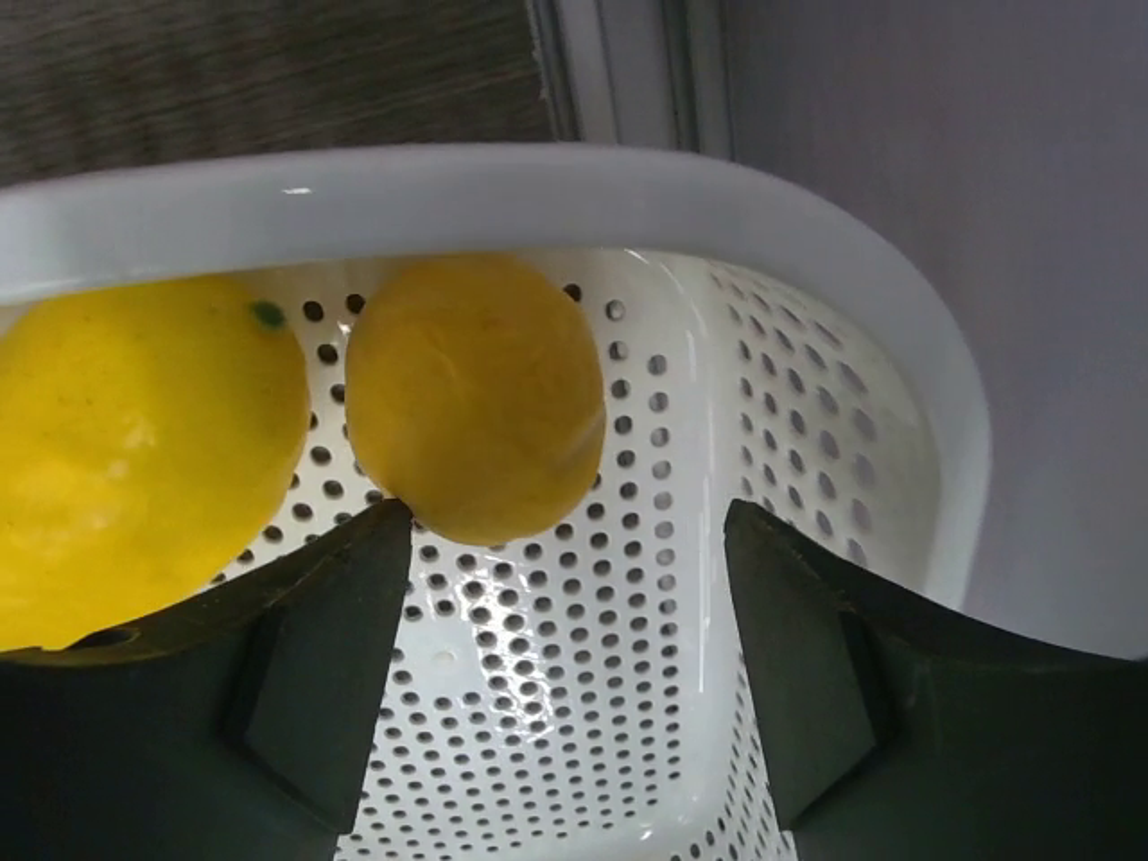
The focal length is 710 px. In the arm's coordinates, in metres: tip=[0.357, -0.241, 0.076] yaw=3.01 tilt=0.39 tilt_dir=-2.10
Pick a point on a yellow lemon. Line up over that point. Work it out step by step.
Yellow lemon: at (476, 411)
Spot straight below the gripper: (560, 499)
Offset right in the picture ~ -0.017 m
Offset up in the picture ~ 0.023 m
Picture right, in the arm's axes = (cos(yaw), sin(yaw)) = (cos(3.01), sin(3.01)) = (-0.991, 0.131)
Picture up, in the arm's axes = (-sin(yaw), cos(yaw)) = (-0.131, -0.991)
Move = offset right * picture right + offset up * picture up = -0.017 * (-0.991, 0.131) + 0.023 * (-0.131, -0.991) = (0.014, -0.025) m
Target = tip + move = (0.357, -0.241) + (0.014, -0.025) = (0.371, -0.266) m
Distance to move = sqrt(0.014**2 + (-0.025)**2) = 0.029 m
Lined up before the move (within 0.02 m)? 0.029 >= 0.02, so no
